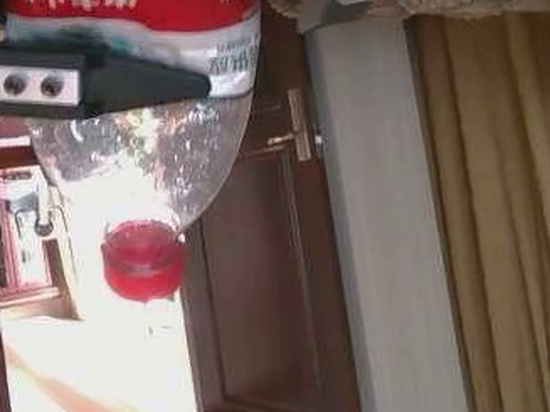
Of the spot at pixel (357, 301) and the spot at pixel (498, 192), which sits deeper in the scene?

the spot at pixel (498, 192)

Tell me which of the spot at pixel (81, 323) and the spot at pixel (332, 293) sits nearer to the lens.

the spot at pixel (332, 293)

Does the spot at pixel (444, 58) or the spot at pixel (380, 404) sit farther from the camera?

the spot at pixel (444, 58)

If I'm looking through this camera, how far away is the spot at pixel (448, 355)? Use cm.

249 centimetres

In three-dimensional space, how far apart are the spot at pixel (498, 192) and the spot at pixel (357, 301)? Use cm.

89 centimetres

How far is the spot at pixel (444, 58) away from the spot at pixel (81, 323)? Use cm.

185 centimetres

